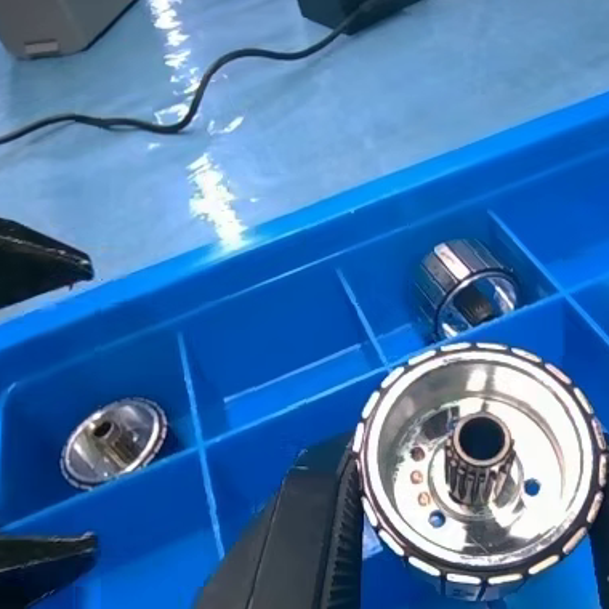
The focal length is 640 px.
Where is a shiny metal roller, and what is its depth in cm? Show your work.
Position in the image: (478, 444)
Edges: (414, 357), (544, 569)
Size in pixels = sqrt((544 - 414)**2 + (569 - 357)**2) = 249 px
Physical size ~ 3.6 cm
Depth = focal length * physical size / size in pixels = 640 * 3.6 / 249 = 9.3 cm
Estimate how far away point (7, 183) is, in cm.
40.8
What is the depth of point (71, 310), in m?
0.185
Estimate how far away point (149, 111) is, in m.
0.438
